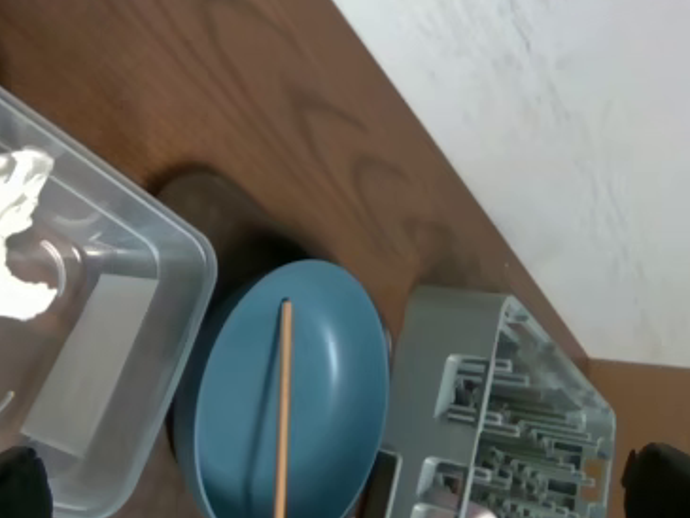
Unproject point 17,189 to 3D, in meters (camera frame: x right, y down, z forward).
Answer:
(-0.126, -0.027, 0.232)

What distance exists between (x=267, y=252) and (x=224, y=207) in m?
0.05

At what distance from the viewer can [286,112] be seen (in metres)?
0.48

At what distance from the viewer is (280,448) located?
425 millimetres

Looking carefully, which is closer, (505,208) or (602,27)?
(602,27)

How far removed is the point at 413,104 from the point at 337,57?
0.12 m

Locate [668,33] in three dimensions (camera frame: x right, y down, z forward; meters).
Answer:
(0.242, -0.170, 0.463)

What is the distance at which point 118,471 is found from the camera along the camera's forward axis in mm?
260

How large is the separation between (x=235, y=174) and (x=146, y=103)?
84 mm

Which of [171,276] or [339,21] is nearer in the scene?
[171,276]

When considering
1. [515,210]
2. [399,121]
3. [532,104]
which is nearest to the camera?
[532,104]

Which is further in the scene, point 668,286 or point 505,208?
point 668,286

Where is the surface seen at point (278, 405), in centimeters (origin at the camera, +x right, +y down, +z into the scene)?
(-4.7, 10.4, 43.5)

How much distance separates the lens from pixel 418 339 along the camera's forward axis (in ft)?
1.98

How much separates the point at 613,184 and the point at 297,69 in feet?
1.21

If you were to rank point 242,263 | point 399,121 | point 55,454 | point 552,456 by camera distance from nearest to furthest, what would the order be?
point 55,454 < point 242,263 < point 399,121 < point 552,456

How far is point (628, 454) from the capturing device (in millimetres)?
1049

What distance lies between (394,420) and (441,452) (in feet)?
0.18

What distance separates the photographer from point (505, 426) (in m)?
0.72

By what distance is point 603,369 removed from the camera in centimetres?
113.9

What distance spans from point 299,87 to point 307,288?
6.37 inches

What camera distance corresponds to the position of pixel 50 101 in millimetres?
328

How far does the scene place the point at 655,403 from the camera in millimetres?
1064
